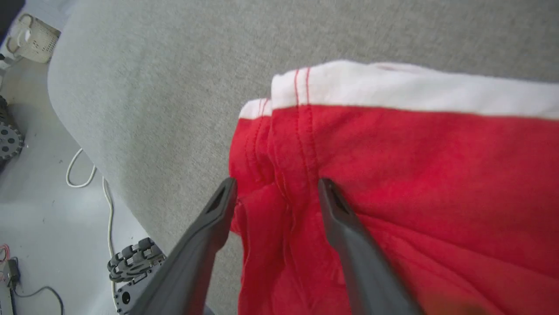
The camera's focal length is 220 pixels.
Input: Give an estimate of the distance between pixel (154, 185) and the red cloth near (415, 166). Roughly is fine.
Output: Pixel (154, 185) and the red cloth near (415, 166) are 18 centimetres apart.
Input: Quick one: depth of the red cloth near (415, 166)? Roughly is fine.
Output: Along the camera's viewing axis, the red cloth near (415, 166) is 10 centimetres out.
Input: Estimate how far from the lens pixel (439, 32) is. Roughly is fine.
Output: Looking through the camera, pixel (439, 32) is about 11 centimetres away.
Input: Can you tell how far pixel (170, 42) is from the camera? Roughly is fine.
Output: The camera sees pixel (170, 42) at a depth of 18 centimetres.
